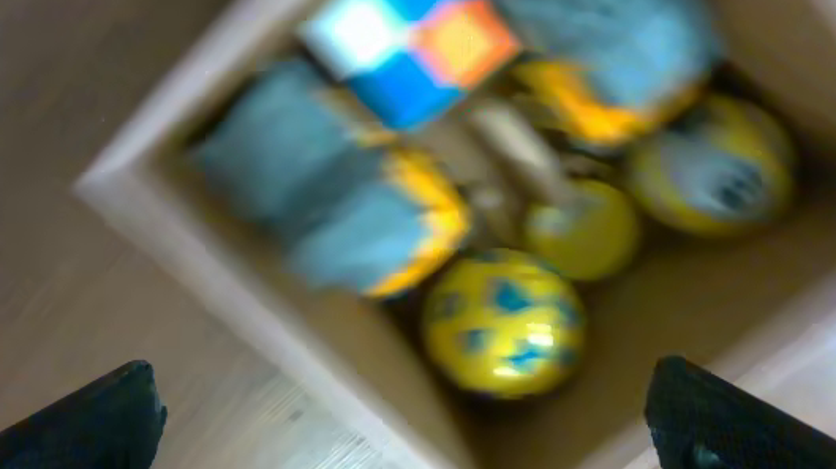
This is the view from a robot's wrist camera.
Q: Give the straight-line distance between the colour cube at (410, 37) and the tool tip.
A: Around 5.0 inches.
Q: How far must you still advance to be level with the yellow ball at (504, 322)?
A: Around 3.5 inches.
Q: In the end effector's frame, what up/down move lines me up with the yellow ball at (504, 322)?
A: 2.2 inches down.
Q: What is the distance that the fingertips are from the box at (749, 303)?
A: Around 6.0 inches.
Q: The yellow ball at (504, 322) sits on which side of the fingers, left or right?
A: Right.
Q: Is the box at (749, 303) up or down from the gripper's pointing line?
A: Down.
